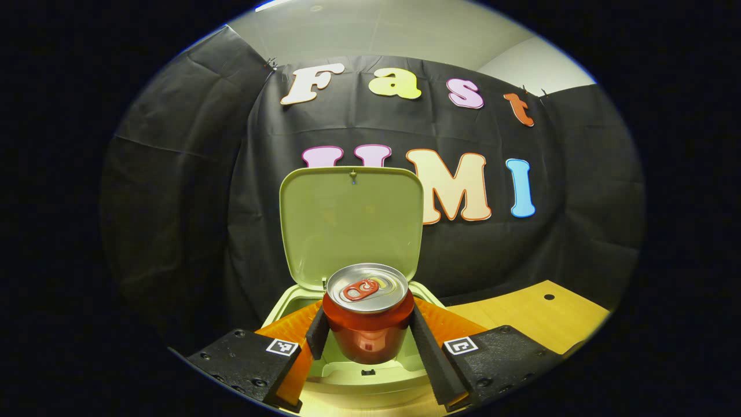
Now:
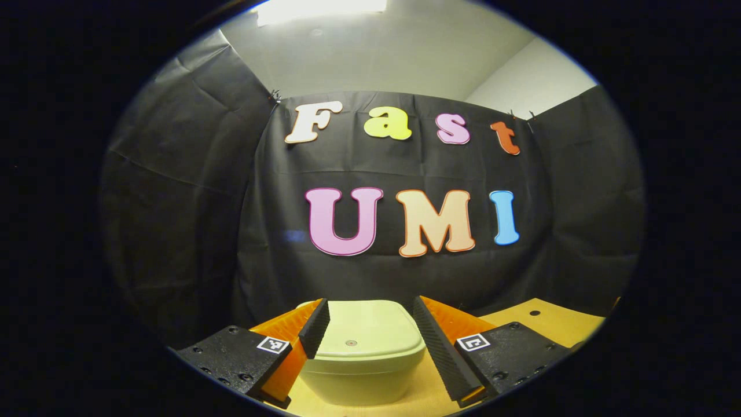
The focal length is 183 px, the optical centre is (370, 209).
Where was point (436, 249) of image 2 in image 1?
[451, 216]
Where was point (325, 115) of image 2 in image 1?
[325, 76]
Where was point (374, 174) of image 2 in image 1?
[381, 131]
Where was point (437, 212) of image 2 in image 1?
[452, 174]
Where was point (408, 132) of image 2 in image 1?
[418, 92]
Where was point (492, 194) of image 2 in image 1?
[508, 162]
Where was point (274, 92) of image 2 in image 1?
[270, 60]
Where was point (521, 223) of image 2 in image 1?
[537, 196]
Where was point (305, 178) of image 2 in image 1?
[302, 138]
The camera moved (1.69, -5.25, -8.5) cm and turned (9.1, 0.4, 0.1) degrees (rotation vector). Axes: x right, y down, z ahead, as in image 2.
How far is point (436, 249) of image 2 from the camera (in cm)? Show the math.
In image 1: (451, 216)
Lens distortion: too large to triangulate
Estimated depth ≈ 67.6 cm
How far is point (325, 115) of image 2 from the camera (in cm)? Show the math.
In image 1: (325, 76)
Lens distortion: too large to triangulate
Estimated depth ≈ 77.4 cm
